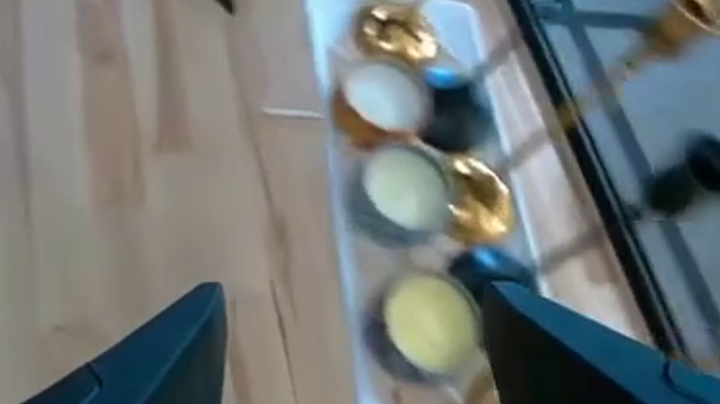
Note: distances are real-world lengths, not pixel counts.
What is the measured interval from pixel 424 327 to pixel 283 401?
0.598ft

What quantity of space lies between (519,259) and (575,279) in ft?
0.787

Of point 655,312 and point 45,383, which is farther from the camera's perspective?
point 655,312

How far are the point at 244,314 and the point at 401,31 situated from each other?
243 mm

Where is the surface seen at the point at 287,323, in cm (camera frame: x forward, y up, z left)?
(49.6, -9.6, 5.8)

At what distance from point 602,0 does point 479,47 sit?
224.2cm

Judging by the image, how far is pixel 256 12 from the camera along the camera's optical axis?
0.628 metres

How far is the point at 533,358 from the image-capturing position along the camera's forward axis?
0.092 m

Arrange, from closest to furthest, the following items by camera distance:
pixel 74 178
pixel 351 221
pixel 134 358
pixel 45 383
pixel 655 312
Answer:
pixel 134 358 → pixel 351 221 → pixel 45 383 → pixel 74 178 → pixel 655 312

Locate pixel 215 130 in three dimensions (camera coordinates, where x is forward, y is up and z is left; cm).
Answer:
(55.1, 6.3, 12.8)

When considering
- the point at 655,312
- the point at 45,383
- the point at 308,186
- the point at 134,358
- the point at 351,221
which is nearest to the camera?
the point at 134,358

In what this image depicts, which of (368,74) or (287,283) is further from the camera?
(287,283)

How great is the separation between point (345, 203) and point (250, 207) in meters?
0.165

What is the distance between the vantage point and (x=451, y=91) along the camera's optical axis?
1.424ft

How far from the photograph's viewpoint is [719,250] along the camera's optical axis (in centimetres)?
207.9

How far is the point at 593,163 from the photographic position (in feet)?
2.232

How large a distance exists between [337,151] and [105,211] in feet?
0.682

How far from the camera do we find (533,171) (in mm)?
662

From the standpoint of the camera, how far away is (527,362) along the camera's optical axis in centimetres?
9.4

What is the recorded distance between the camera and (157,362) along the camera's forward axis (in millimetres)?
73

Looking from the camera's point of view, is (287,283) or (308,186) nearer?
(287,283)

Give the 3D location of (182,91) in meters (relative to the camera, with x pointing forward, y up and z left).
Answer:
(0.557, 0.099, 0.159)

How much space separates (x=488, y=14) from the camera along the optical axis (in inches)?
29.57
